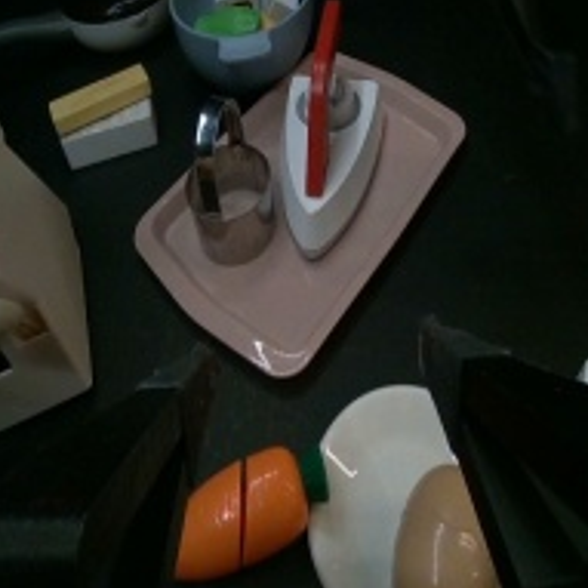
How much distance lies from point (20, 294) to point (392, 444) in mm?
216

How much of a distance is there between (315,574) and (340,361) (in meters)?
0.101

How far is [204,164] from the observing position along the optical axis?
0.325 metres

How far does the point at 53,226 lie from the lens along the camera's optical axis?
34.8 centimetres

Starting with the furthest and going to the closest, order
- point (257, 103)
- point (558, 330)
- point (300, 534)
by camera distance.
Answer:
point (257, 103), point (558, 330), point (300, 534)

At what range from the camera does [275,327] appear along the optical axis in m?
0.330

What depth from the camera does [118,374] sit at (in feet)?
1.101

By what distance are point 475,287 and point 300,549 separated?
0.581 ft

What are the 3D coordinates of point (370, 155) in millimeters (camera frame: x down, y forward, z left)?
(-79, 365, -59)

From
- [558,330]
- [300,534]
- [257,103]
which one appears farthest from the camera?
[257,103]

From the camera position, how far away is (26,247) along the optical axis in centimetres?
29.2

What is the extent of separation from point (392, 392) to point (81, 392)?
0.676 ft

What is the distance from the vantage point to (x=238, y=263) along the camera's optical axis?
0.360 m

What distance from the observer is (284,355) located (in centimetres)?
31.4

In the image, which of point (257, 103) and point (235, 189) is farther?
point (257, 103)

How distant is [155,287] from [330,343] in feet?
0.463

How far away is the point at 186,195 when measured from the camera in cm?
39.2

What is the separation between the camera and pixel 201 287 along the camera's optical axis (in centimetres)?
35.7

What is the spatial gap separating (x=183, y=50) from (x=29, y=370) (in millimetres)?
290

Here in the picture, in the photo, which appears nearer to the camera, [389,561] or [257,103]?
[389,561]

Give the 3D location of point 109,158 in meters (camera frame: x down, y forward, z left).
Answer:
(-0.094, 0.448, 0.171)

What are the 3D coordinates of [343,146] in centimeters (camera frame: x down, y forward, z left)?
(-8.1, 35.1, -3.6)
